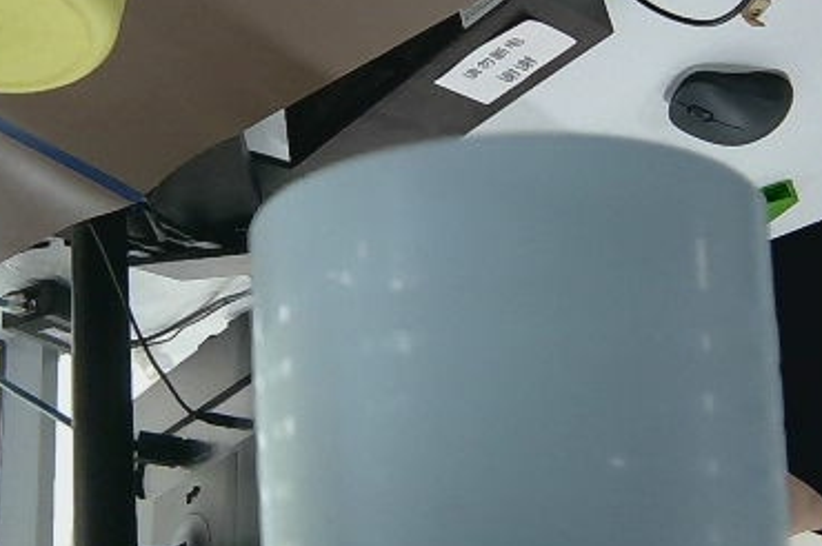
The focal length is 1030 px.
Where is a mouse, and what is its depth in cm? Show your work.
Pixel: (723, 105)
Opposite edges: (667, 99), (786, 111)
Span in pixels = √((786 − 667)² + (111 − 99)²) = 120 px
Actual span ≈ 9.9 cm
Distance = focal length × actual span ÷ span in pixels = 1030 × 9.9 ÷ 120 = 85.0 cm
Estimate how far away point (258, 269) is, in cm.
12.5
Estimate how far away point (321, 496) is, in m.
0.11
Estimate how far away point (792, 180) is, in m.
1.00
